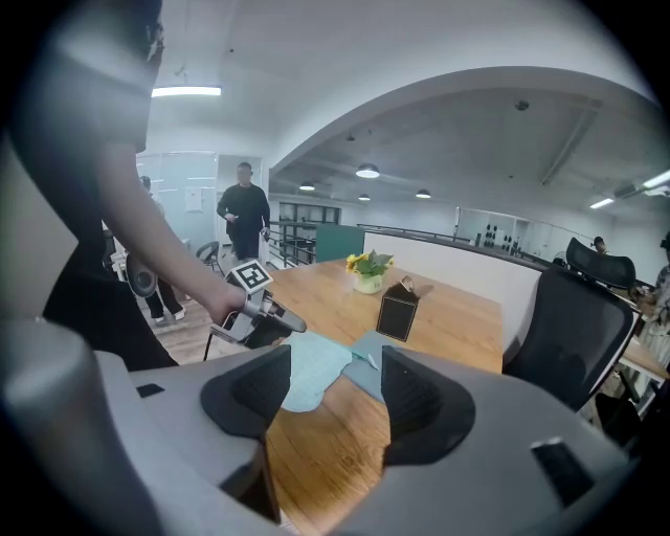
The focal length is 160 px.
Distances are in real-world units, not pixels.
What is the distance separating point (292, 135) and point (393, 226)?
4.237 metres

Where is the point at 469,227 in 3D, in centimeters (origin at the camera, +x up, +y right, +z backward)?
(137.6, 459.5, -441.4)

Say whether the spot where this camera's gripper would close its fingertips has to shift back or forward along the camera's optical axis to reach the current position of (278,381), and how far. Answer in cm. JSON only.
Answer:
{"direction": "back", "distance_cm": 2.9}

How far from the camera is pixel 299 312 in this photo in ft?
1.621

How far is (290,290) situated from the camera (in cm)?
63.8

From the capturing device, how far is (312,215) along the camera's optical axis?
485.0 cm

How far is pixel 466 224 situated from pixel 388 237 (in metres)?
5.537

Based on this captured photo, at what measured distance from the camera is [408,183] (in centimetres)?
451.0

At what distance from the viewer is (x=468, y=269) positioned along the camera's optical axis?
0.680 meters

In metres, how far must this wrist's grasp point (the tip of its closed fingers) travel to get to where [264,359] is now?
0.047

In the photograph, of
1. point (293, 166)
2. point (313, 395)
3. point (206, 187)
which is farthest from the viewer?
point (293, 166)

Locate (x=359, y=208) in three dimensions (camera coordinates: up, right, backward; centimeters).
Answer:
(202.2, 81.0, -521.5)

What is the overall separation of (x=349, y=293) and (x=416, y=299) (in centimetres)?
32.0

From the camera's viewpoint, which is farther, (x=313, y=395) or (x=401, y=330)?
(x=401, y=330)

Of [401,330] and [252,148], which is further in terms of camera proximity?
[252,148]

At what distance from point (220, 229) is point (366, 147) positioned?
387.7 cm

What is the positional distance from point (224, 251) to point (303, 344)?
12.654 ft

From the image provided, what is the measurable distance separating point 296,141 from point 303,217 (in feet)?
9.218

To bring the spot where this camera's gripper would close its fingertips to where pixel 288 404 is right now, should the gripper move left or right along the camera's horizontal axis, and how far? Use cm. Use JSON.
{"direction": "left", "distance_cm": 6.8}

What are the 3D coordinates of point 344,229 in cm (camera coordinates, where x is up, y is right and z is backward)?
(33.5, 7.9, -137.5)

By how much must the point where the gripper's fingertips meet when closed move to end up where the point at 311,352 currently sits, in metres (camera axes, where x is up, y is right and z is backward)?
(-0.117, -0.042, -0.187)

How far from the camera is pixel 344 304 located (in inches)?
22.07

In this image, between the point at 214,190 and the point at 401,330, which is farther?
the point at 214,190

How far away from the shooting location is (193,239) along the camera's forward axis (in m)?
2.360

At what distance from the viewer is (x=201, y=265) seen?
0.773 feet

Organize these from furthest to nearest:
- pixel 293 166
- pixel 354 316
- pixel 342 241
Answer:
1. pixel 293 166
2. pixel 342 241
3. pixel 354 316

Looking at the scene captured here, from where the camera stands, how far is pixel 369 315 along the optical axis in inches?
19.53
